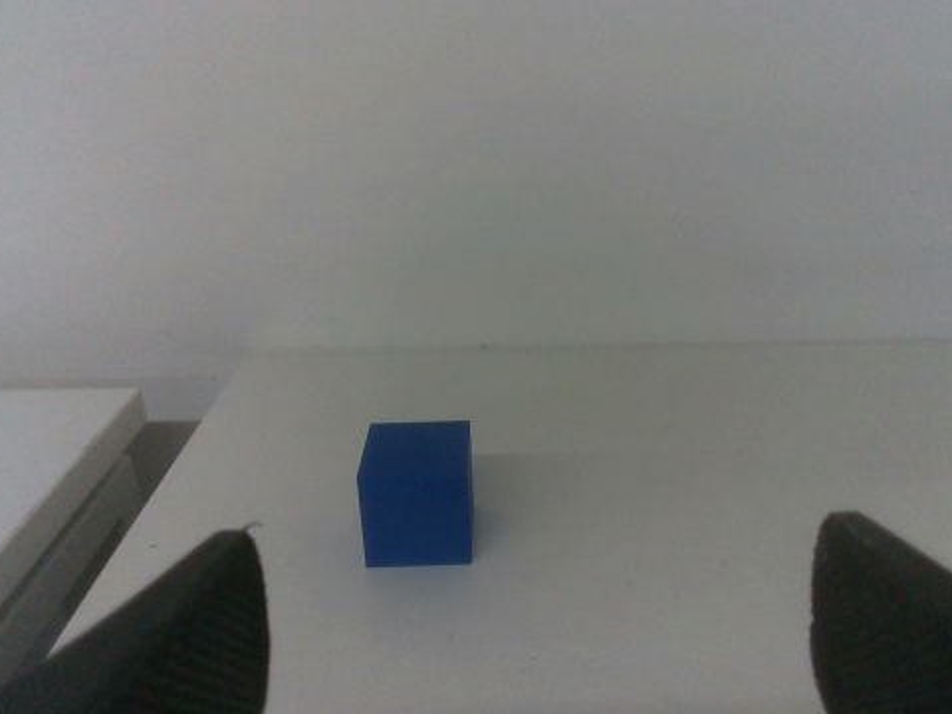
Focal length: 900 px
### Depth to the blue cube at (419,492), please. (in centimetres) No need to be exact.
I'd say 41 centimetres.

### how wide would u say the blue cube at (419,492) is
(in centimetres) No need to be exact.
I'd put it at 5 centimetres.

